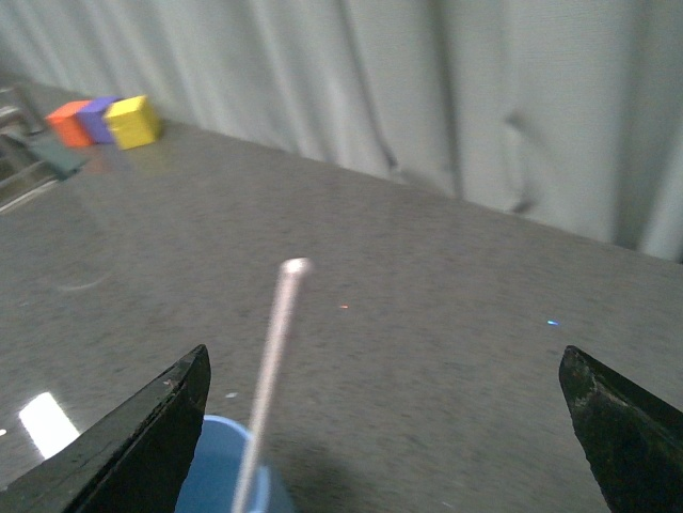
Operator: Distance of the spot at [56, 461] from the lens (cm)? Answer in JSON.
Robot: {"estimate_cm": 6.4}
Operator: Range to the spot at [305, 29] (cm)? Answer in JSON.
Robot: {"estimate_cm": 45.5}
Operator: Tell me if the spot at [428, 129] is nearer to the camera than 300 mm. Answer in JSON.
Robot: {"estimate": false}
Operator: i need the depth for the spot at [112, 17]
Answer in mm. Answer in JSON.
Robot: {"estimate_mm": 699}
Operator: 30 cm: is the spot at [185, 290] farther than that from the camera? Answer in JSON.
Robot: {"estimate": true}
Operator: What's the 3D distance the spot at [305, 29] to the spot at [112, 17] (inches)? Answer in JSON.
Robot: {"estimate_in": 17.6}
